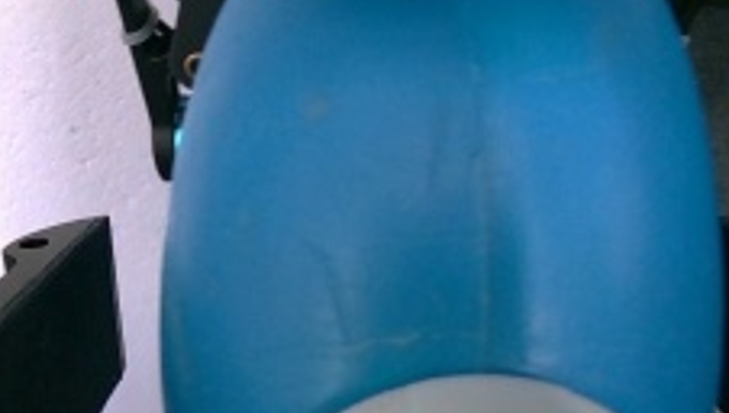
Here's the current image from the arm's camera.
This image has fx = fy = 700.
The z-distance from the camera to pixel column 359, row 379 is 5.4 cm.
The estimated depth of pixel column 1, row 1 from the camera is 25.8 cm.
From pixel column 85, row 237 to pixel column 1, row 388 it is 2.6 cm.
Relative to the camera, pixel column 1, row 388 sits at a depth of 6.9 cm.
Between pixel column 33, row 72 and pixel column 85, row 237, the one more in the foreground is pixel column 85, row 237.
